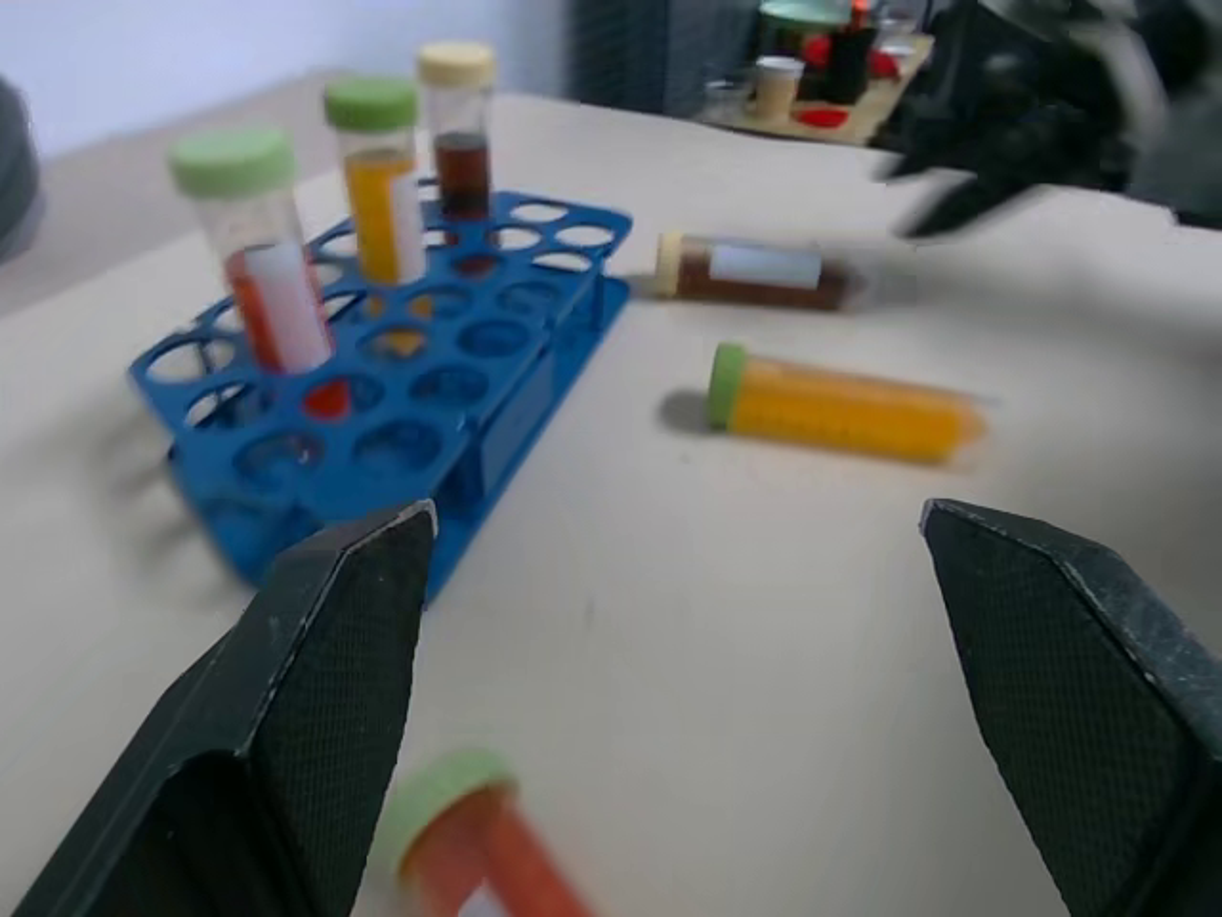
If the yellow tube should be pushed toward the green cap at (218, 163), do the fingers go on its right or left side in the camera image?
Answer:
right
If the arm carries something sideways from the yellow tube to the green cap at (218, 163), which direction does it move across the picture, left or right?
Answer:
left
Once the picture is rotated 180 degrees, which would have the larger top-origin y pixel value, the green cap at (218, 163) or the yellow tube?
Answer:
the green cap
